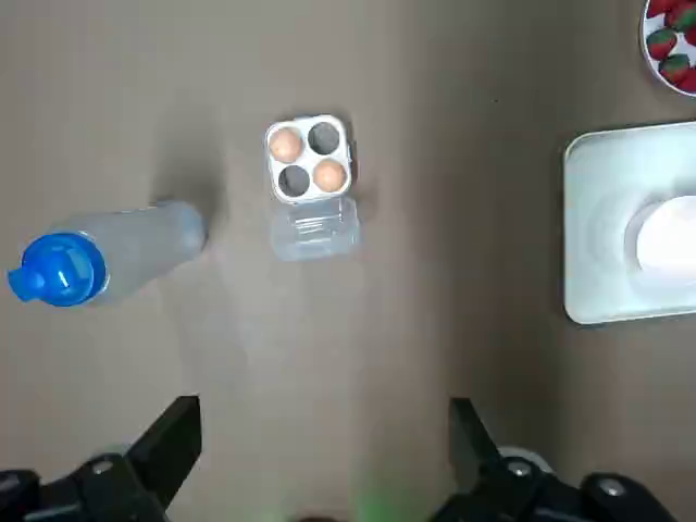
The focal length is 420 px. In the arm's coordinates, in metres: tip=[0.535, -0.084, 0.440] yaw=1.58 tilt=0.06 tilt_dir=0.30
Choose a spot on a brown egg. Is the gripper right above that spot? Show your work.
Brown egg: pixel (330, 173)
Spot straight below the gripper: (343, 247)
Offset right in the picture ≈ -0.016 m
Offset up in the picture ≈ 0.096 m
Picture right, in the arm's axes = (cos(yaw), sin(yaw)) = (cos(1.58), sin(1.58)) = (-0.009, 1.000)
Picture up, in the arm's axes = (-sin(yaw), cos(yaw)) = (-1.000, -0.009)
Move = offset right × picture right + offset up × picture up = -0.016 × (-0.009, 1.000) + 0.096 × (-1.000, -0.009) = (-0.096, -0.017) m
New position = tip + move = (0.535, -0.084) + (-0.096, -0.017) = (0.439, -0.101) m
Distance to move = √((-0.096)² + (-0.017)²) = 0.097 m
Lined up (within 0.02 m)? 0.097 ≥ 0.02, so no
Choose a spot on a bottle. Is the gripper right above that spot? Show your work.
Bottle: pixel (95, 258)
Spot straight below the gripper: (343, 247)
Offset right in the picture ≈ -0.205 m
Offset up in the picture ≈ 0.022 m (as if seen from straight overhead; perspective puts the point's pixel below the landing spot)
Picture right, in the arm's axes = (cos(yaw), sin(yaw)) = (cos(1.58), sin(1.58)) = (-0.009, 1.000)
Picture up, in the arm's axes = (-sin(yaw), cos(yaw)) = (-1.000, -0.009)
Move = offset right × picture right + offset up × picture up = -0.205 × (-0.009, 1.000) + 0.022 × (-1.000, -0.009) = (-0.020, -0.205) m
New position = tip + move = (0.535, -0.084) + (-0.020, -0.205) = (0.515, -0.289) m
Distance to move = √((-0.020)² + (-0.205)²) = 0.206 m
Lined up (within 0.02 m)? 0.206 ≥ 0.02, so no
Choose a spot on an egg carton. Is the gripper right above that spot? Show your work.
Egg carton: pixel (296, 187)
Spot straight below the gripper: (343, 247)
Offset right in the picture ≈ -0.062 m
Offset up in the picture ≈ 0.080 m
Picture right, in the arm's axes = (cos(yaw), sin(yaw)) = (cos(1.58), sin(1.58)) = (-0.009, 1.000)
Picture up, in the arm's axes = (-sin(yaw), cos(yaw)) = (-1.000, -0.009)
Move = offset right × picture right + offset up × picture up = -0.062 × (-0.009, 1.000) + 0.080 × (-1.000, -0.009) = (-0.079, -0.063) m
New position = tip + move = (0.535, -0.084) + (-0.079, -0.063) = (0.456, -0.147) m
Distance to move = √((-0.079)² + (-0.063)²) = 0.101 m
Lined up (within 0.02 m)? 0.101 ≥ 0.02, so no
